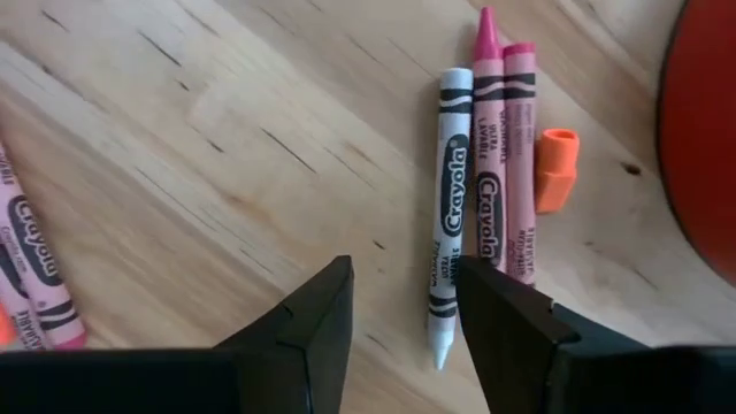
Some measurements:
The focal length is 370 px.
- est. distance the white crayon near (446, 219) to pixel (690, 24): 8.5 centimetres
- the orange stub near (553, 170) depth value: 10.6 centimetres
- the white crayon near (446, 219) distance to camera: 10.8 centimetres
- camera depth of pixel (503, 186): 10.7 centimetres
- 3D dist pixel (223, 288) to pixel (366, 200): 5.4 centimetres
